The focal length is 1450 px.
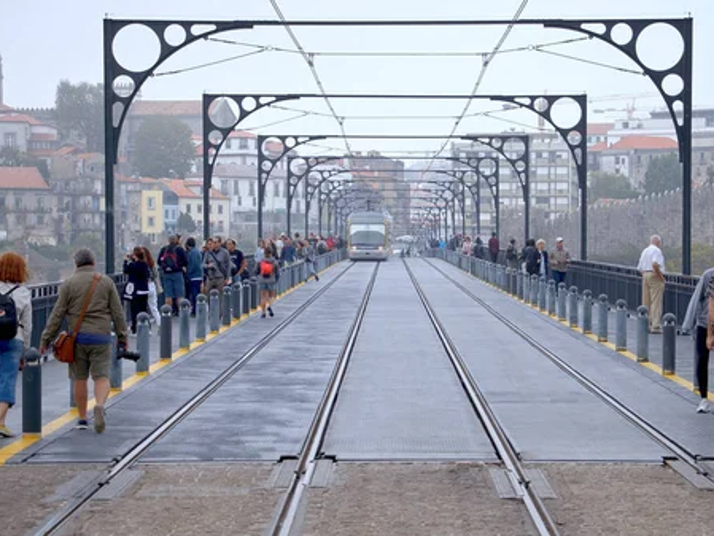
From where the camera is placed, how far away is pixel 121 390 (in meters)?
16.1

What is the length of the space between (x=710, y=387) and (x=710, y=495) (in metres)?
7.09

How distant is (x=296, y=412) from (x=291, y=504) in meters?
4.97

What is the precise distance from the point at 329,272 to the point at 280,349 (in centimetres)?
4584

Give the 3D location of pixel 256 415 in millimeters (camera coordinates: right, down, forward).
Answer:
(-959, 1417, 13921)

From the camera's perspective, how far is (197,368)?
19156mm

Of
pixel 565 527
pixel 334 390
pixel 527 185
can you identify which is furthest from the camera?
pixel 527 185

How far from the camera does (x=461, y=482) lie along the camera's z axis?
1000cm

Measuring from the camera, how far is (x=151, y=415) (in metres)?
13.9

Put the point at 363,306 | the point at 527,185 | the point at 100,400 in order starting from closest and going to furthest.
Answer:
the point at 100,400 < the point at 363,306 < the point at 527,185

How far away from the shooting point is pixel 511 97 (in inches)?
1336

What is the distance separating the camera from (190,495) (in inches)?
380

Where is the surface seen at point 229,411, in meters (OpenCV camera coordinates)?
(-1.25, 1.41, 14.31)

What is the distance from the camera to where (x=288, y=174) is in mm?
66824

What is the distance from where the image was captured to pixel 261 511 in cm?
903

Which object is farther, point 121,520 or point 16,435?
point 16,435

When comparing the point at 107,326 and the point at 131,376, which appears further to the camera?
the point at 131,376

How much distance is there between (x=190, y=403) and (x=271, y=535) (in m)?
6.73

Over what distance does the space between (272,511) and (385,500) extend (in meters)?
0.77

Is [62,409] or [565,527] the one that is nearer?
[565,527]

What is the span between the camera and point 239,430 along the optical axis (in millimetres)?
12861

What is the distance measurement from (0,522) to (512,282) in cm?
3432

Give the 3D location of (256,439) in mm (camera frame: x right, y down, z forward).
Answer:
(-843, 1447, 12245)
